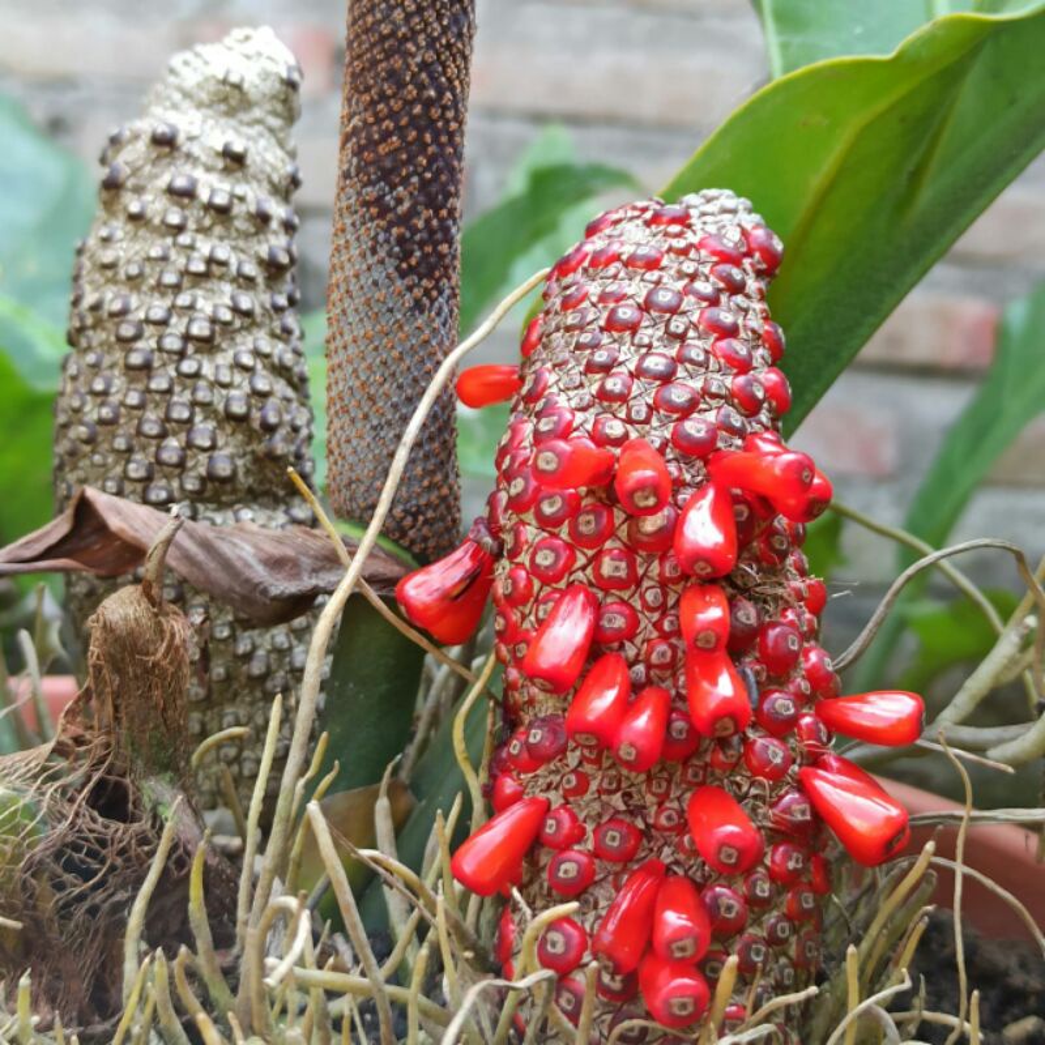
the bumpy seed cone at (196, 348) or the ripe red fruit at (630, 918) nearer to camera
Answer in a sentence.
Weighing the bumpy seed cone at (196, 348) against the ripe red fruit at (630, 918) for camera distance, the nearer is the ripe red fruit.
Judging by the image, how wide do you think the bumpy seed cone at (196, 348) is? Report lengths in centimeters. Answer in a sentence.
Side to side, the width of the bumpy seed cone at (196, 348) is about 3 cm.
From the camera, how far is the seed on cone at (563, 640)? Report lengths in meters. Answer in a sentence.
The z-distance from the camera to the seed on cone at (563, 640) is 0.22 m.
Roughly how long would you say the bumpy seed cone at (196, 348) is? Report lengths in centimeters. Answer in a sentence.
Based on the photo, the length of the bumpy seed cone at (196, 348) is estimated at 11 cm.
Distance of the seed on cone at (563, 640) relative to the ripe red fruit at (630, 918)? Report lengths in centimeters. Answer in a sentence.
The seed on cone at (563, 640) lies at a distance from the ripe red fruit at (630, 918) of about 3 cm.
